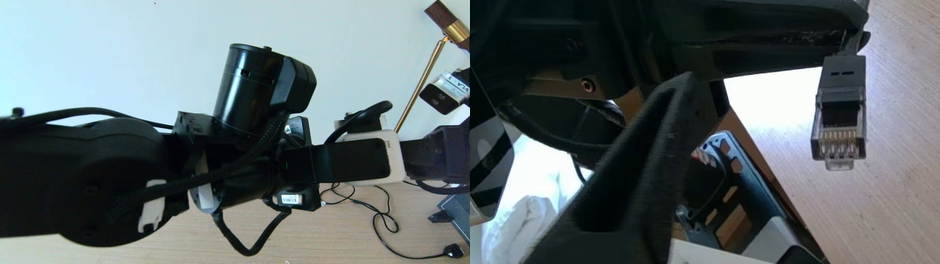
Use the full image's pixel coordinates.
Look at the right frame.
In the comparison between the spot at pixel column 521, row 79 and the spot at pixel column 758, row 227, the closer to the camera is the spot at pixel column 521, row 79.
Of the two, the spot at pixel column 692, row 1 and the spot at pixel column 770, row 227, the one nearest the camera is the spot at pixel column 692, row 1.
Of the spot at pixel column 474, row 177 and the spot at pixel column 583, row 17, the camera is closer to the spot at pixel column 474, row 177.
distance from the spot at pixel column 521, row 79 to the spot at pixel column 474, row 177 is roughly 54 mm
